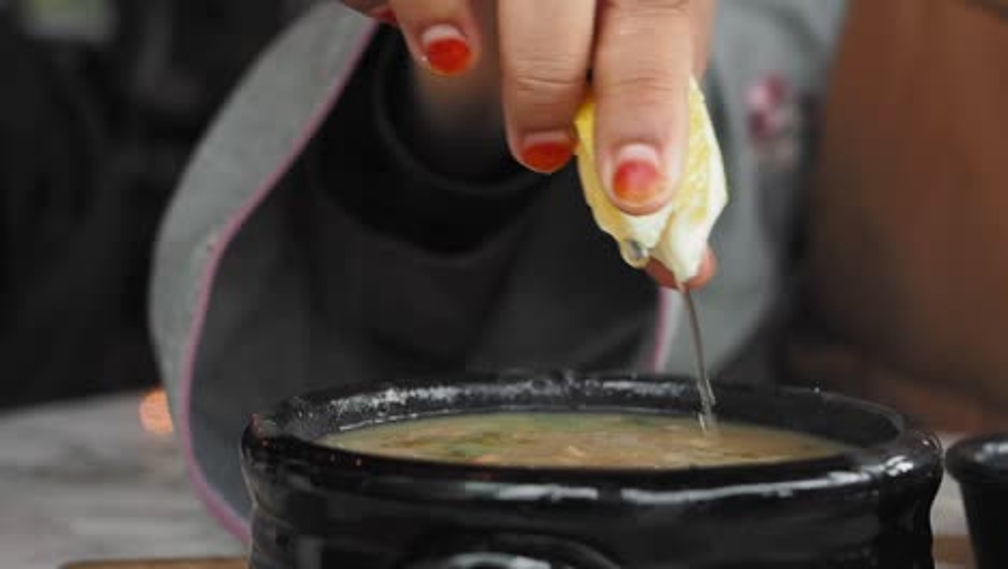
From this vantage point, how far off is the spot at pixel (658,76), in metres? Round it.
0.68
Need to know if the lemon wedge is further from the camera than the spot at pixel (283,113). (yes/no)
no
Estimate how far the spot at pixel (216,281) lies from the glossy black bowl rim located at (649,483) in the physical scene. I need it in metres. Round it.
0.41
For the spot at pixel (216,281) and the spot at pixel (929,473), which is farther from the camera?
spot at pixel (216,281)
How far off is the glossy black bowl rim located at (649,483) from whoever took this picture, in metres? Round it.
0.60
